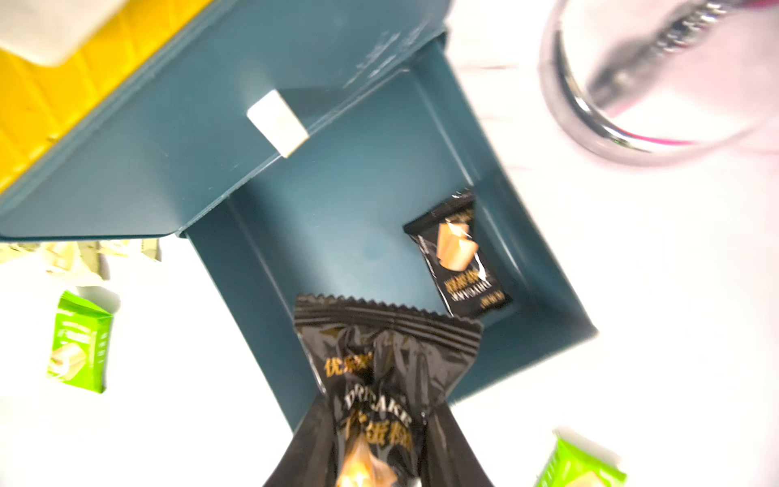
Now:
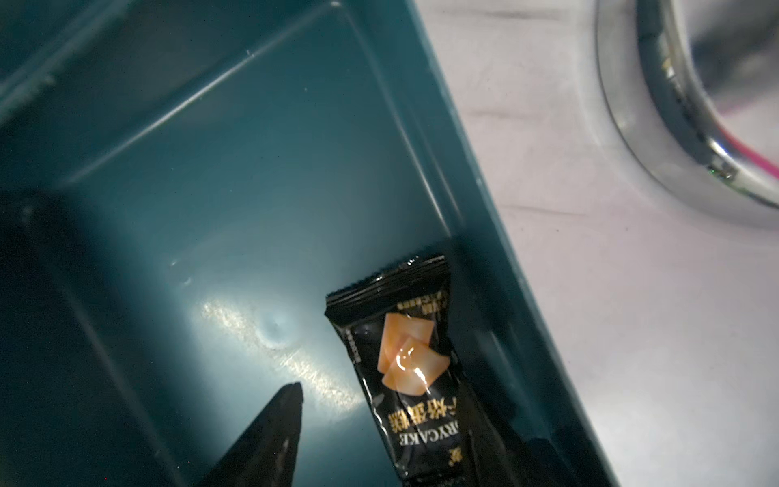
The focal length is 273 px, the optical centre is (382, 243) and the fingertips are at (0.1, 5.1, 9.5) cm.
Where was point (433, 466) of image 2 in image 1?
[473, 309]
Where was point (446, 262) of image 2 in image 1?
[471, 195]
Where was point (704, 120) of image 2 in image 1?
[598, 117]
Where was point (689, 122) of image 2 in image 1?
[590, 116]
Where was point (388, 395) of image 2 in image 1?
[444, 271]
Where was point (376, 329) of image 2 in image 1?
[434, 234]
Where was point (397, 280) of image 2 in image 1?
[443, 209]
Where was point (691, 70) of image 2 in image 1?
[583, 92]
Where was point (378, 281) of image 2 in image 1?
[432, 212]
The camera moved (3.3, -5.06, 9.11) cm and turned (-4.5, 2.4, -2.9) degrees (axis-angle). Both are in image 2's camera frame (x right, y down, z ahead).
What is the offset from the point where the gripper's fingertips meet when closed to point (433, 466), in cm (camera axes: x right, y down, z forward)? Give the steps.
In image 1: (473, 309)
Lens distortion: small
With the camera's turn undone = (473, 309) rotated by (4.5, -2.4, 2.9) degrees = (456, 290)
Shift in y = 290 - 466 = -176 px
Pixels from centre = 290 - 243 = 47 px
Depth = (focal length × move down - pixels from centre × move ahead) / shift = (273 × (-5.06) - 47 × 9.11) / (-176) = (-1381.38 - 428.17) / (-176) = -1809.55 / (-176) = 10.3 cm
Right of the camera ≈ 2.0 cm
Down from the camera ≈ 7.9 cm
Offset = (right, down, depth) - fingertips = (2.0, 7.9, 10.3) - (0.1, 5.1, 9.5) = (1.9, 2.8, 0.8) cm
Between the fingers? no
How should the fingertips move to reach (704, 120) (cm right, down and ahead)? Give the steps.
In image 1: (598, 117)
Lens distortion: small
With the camera's turn undone = (598, 117) rotated by (4.5, -2.4, 2.9) degrees = (594, 106)
Shift in x = 594 - 704 = -110 px
Pixels from centre = 594 - 382 = 212 px
Depth = (focal length × move right - pixels from centre × move ahead) / shift = (273 × 3.3 - 212 × 9.11) / (-110) = (900.9 - 1931.32) / (-110) = -1030.42 / (-110) = 9.4 cm
Right of the camera ≈ 11.1 cm
Down from the camera ≈ -4.0 cm
Offset = (right, down, depth) - fingertips = (11.1, -4.0, 9.4) - (0.1, 5.1, 9.5) = (11.0, -9.1, -0.1) cm
Between the fingers? no
